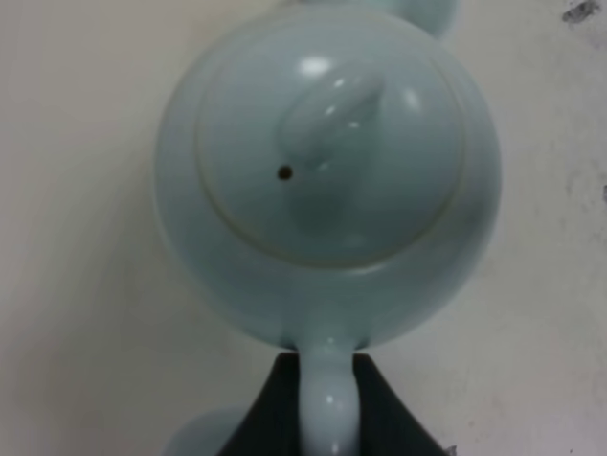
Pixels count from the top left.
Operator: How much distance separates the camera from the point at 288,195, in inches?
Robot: Depth: 9.1 inches.
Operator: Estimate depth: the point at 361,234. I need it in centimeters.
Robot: 22.4 centimeters or so.
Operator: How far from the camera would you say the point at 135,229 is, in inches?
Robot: That's 10.4 inches.
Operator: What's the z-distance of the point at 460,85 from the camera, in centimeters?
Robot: I'd say 22.9 centimeters.
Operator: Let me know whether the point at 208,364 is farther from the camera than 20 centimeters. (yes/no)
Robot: yes
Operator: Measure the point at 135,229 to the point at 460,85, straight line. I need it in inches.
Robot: They're about 6.0 inches apart.
